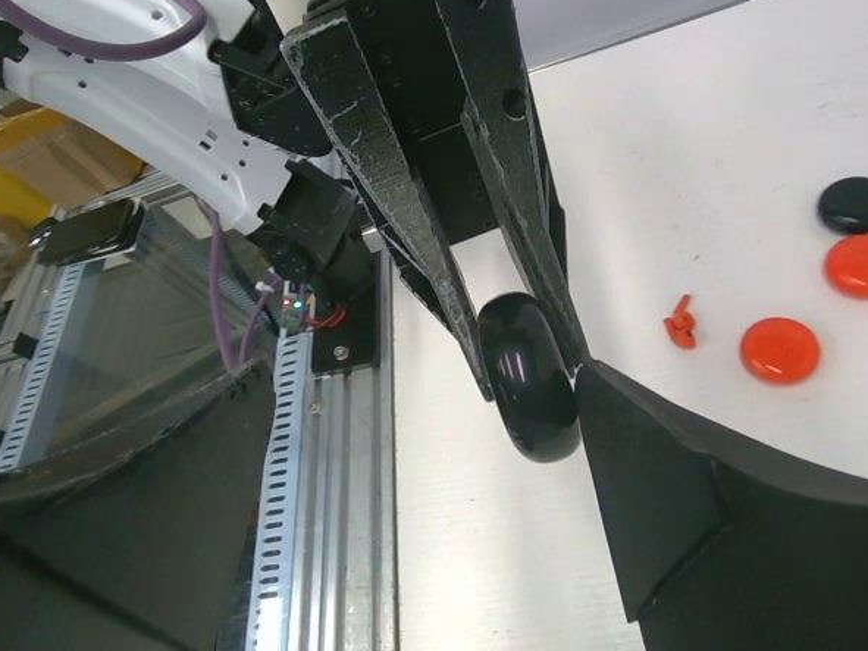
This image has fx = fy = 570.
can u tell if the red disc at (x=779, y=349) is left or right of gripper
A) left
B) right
B)
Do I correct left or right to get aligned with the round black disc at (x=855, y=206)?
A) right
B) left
A)
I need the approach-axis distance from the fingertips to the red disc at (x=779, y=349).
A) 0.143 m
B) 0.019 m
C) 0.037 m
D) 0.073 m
A)
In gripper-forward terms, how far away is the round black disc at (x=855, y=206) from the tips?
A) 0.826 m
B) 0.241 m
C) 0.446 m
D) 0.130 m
B)
